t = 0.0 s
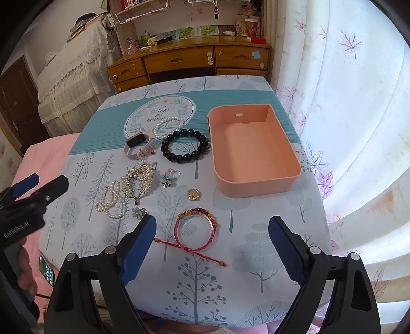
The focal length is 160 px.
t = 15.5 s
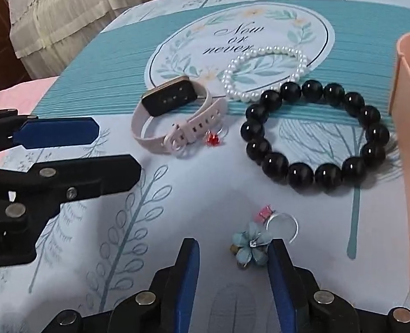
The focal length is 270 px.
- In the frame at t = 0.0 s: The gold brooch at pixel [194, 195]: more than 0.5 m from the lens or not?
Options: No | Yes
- No
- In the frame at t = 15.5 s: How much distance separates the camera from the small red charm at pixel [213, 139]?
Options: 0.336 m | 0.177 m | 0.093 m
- 0.177 m
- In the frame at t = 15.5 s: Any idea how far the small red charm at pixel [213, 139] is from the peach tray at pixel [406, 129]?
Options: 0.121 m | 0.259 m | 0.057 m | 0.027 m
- 0.121 m
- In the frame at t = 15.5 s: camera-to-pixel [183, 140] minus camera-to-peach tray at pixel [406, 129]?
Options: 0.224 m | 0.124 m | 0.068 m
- 0.068 m
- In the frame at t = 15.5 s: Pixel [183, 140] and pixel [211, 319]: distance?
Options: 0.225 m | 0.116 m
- 0.116 m
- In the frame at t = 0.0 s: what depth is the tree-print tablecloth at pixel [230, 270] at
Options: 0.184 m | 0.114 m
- 0.184 m
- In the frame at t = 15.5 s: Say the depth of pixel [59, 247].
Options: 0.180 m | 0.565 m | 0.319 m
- 0.180 m
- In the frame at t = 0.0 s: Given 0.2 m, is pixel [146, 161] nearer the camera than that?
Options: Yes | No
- No
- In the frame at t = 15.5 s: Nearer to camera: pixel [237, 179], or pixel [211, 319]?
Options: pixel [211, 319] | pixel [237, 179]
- pixel [211, 319]
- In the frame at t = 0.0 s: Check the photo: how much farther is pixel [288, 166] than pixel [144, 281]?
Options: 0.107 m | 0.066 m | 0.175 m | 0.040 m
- 0.066 m
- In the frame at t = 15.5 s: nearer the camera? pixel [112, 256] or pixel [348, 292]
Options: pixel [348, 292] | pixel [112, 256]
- pixel [348, 292]
